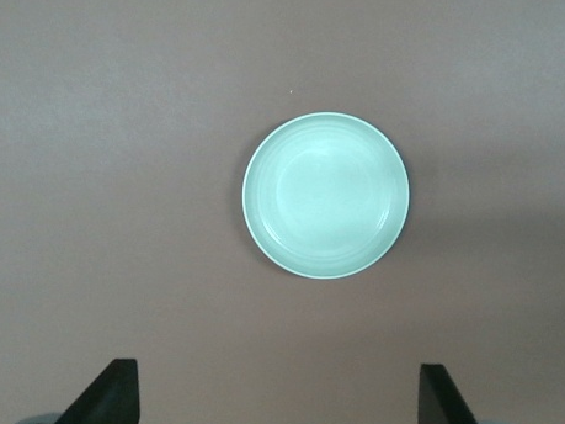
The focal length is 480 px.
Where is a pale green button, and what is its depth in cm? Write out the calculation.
Location: (325, 186)
Edge pixels: (243, 195), (408, 195)
Size in the image = 408 - 243 = 165 px
Real size ~ 18.0 cm
Distance from the camera = focal length * real size / size in the image = 480 * 18.0 / 165 = 52.4 cm
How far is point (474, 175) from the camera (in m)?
0.530
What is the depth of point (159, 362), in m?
0.563
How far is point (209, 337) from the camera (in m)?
0.560
